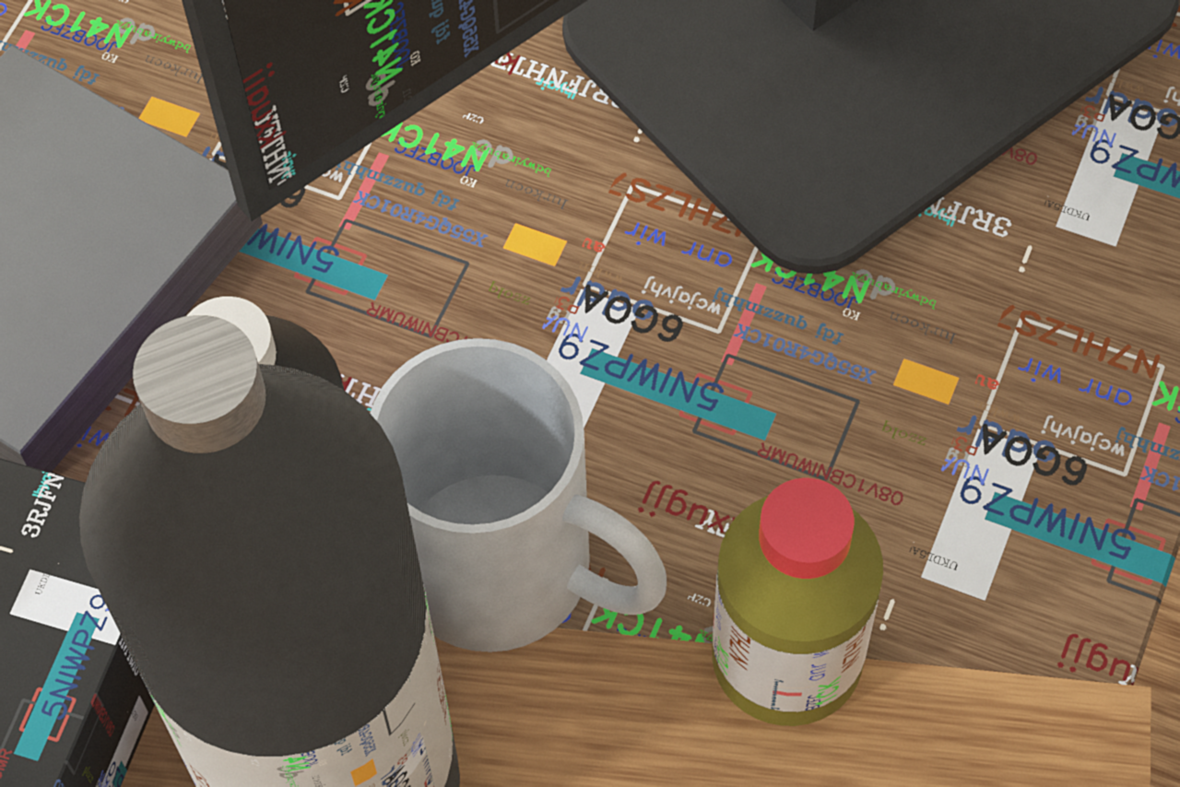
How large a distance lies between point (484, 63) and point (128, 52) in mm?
245

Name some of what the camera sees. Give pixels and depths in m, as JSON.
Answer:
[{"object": "bottle", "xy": [795, 604], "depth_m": 0.789}]

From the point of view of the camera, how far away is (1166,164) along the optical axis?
38.47 inches

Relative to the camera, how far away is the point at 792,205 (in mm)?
959

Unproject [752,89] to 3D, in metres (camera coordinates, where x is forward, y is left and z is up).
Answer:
(0.986, -0.066, 0.124)

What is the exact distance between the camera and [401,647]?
692 millimetres

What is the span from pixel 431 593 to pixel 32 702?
5.54 inches

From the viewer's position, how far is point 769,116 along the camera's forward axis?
0.979 meters

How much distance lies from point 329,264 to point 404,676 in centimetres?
29.1

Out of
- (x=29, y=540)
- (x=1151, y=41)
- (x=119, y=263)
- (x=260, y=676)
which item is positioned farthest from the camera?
(x=1151, y=41)

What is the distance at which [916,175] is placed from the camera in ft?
3.166

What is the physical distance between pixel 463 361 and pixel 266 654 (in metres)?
0.217

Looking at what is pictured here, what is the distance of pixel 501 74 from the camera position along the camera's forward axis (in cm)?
100.4

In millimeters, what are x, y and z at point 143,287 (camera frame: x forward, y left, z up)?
(923, 170, 40)

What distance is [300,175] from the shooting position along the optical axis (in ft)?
2.627

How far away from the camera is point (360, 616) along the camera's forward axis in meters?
0.647

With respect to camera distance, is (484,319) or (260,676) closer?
(260,676)

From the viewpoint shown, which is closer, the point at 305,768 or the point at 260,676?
the point at 260,676
